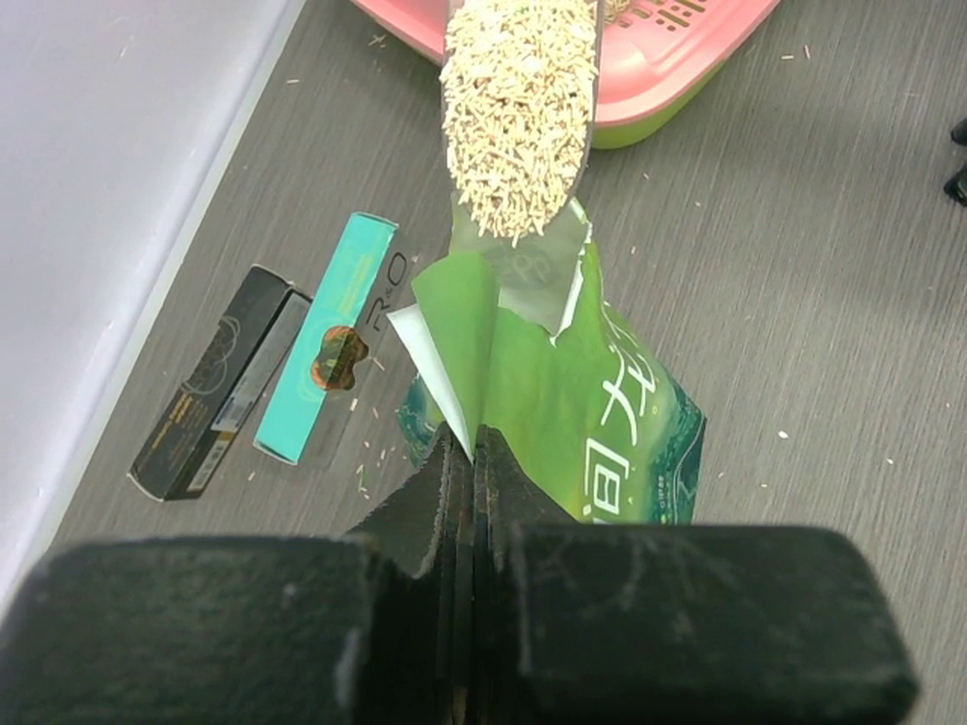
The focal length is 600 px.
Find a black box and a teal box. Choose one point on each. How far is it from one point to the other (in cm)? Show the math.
Black box: pixel (183, 452), depth ≈ 43.6 cm
Teal box: pixel (330, 346), depth ≈ 42.4 cm
Offset across the image ≈ 13.6 cm
Depth offset = 43.6 − 42.4 = 1.2 cm
Total distance = √(offset across the image² + depth offset²) = √(13.6² + 1.2²) = 13.7 cm
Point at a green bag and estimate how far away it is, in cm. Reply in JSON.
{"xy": [596, 422], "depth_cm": 21.2}
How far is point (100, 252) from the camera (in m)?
0.507
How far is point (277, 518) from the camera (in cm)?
45.7
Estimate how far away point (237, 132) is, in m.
0.552
